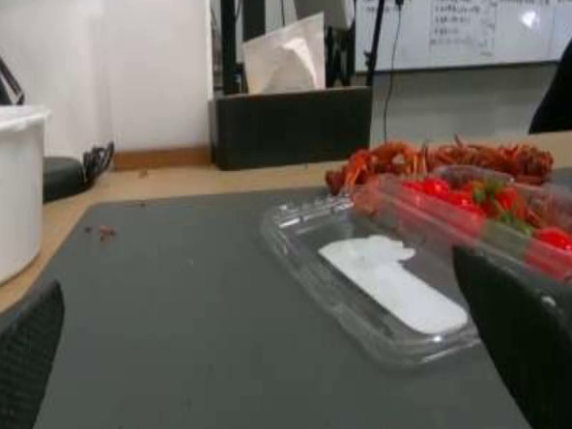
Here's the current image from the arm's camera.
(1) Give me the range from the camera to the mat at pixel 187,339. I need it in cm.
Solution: about 25.8 cm
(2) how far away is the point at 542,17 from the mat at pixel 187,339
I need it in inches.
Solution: about 116.7 in
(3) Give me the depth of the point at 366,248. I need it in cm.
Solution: about 36.0 cm
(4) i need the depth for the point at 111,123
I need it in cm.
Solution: about 69.8 cm
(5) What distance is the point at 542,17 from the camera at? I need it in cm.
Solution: about 273.8 cm
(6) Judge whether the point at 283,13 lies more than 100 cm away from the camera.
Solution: yes
